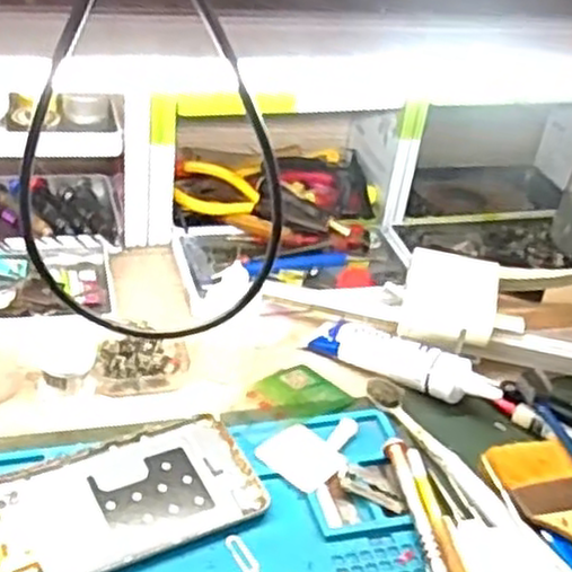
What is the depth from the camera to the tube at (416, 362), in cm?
55.7
